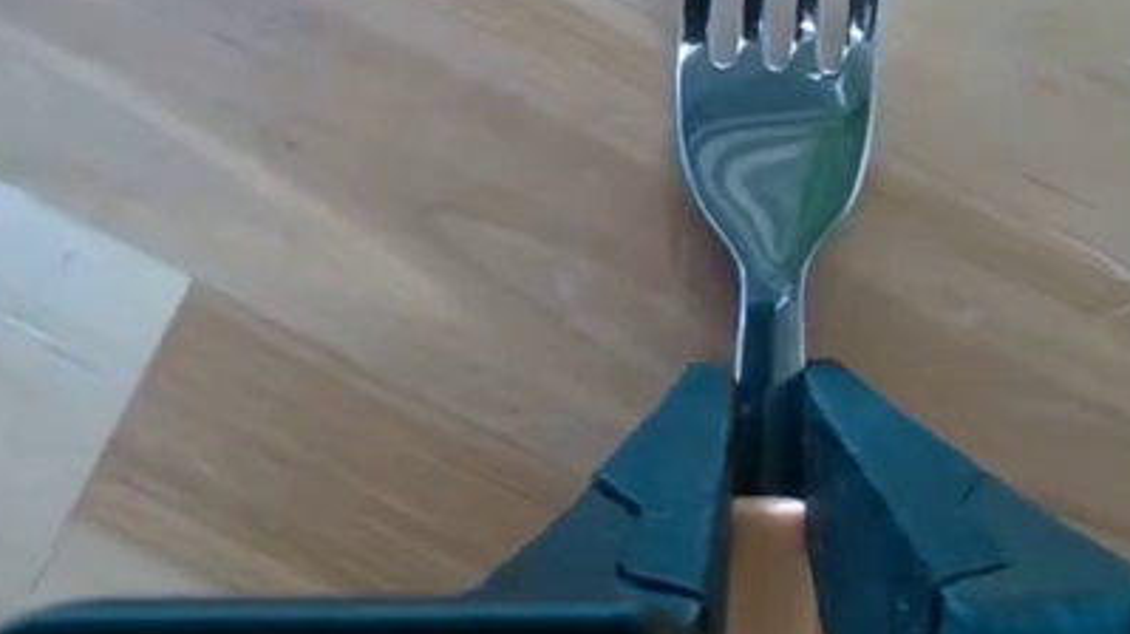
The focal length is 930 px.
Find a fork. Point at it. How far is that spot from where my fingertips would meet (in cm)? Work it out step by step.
Where the fingertips would meet: at (764, 404), depth ≈ 10.9 cm
Fork: at (777, 117), depth ≈ 10.4 cm
Ahead = object depth - fingertip depth = 10.4 - 10.9 = -0.5 cm
Right of the fingertips ≈ 0.1 cm
Down from the fingertips ≈ -3.3 cm
Distance = sqrt(ahead^2 + right^2 + down^2) = sqrt((-0.5)^2 + 0.1^2 + (-3.3)^2) = 3.3 cm
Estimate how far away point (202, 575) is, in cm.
10.8
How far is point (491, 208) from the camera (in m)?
0.109
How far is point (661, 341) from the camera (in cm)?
10.9
